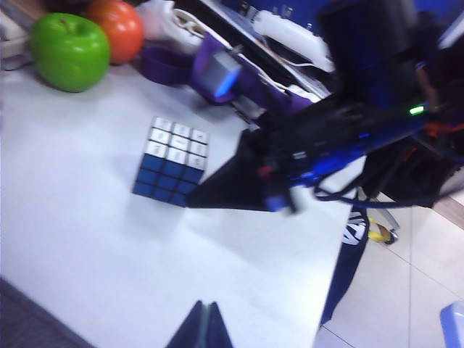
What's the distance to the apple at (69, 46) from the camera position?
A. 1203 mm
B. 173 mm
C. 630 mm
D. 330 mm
D. 330 mm

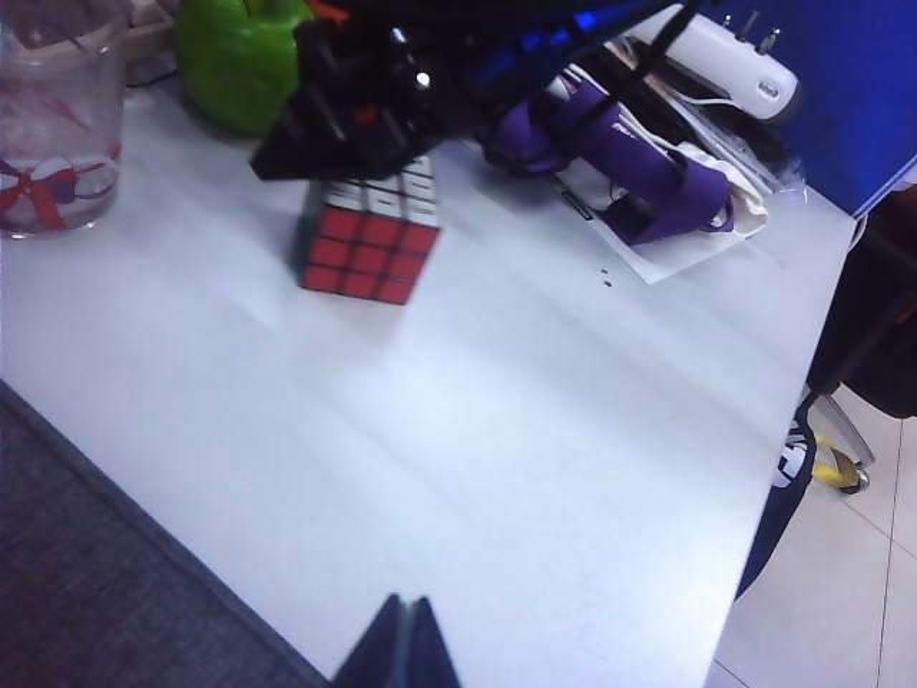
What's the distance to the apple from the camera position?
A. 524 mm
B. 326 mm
B. 326 mm

